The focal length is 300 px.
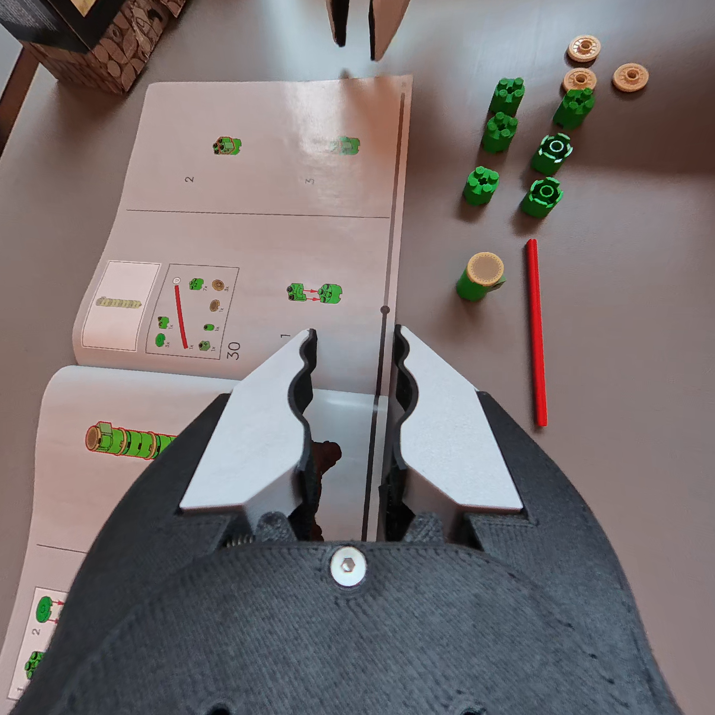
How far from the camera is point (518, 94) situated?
164 millimetres

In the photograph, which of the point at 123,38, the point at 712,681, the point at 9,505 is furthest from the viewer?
the point at 123,38

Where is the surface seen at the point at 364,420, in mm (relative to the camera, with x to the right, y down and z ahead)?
(3, 29, 141)

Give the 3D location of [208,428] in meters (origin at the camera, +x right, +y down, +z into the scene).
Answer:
(-0.040, 0.019, 0.081)

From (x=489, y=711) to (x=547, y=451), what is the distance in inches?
5.03

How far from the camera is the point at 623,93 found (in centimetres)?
17.0

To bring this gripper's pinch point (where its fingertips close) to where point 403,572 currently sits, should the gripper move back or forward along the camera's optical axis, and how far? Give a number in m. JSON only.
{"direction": "back", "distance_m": 0.103}

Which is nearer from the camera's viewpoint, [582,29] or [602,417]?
[602,417]

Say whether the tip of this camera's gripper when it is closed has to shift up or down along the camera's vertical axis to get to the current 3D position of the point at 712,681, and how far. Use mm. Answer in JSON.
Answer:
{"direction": "down", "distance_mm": 144}

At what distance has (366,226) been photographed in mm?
170

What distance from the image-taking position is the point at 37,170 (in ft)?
0.653

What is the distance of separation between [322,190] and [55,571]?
0.245 m

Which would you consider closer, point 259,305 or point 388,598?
point 388,598

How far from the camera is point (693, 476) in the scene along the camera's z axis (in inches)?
5.26

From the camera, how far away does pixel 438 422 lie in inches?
3.26

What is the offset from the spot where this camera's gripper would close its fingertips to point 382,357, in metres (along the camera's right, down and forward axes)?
(0.014, 0.014, 0.002)

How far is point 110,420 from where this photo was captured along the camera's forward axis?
15.2cm

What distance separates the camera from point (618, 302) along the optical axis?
0.150 metres

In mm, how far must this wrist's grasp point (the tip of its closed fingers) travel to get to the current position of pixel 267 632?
123

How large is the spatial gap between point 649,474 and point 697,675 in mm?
77

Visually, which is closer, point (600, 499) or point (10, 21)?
point (600, 499)

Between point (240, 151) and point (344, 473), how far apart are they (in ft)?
0.658

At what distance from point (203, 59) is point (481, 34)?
0.182m

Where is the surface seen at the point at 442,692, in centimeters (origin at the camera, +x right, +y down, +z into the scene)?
(1.1, 4.3, 3.8)

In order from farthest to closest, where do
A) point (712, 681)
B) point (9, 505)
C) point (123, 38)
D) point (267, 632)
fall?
1. point (123, 38)
2. point (9, 505)
3. point (712, 681)
4. point (267, 632)

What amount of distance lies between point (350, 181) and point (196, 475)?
173 millimetres

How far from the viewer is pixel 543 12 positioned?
0.184 metres
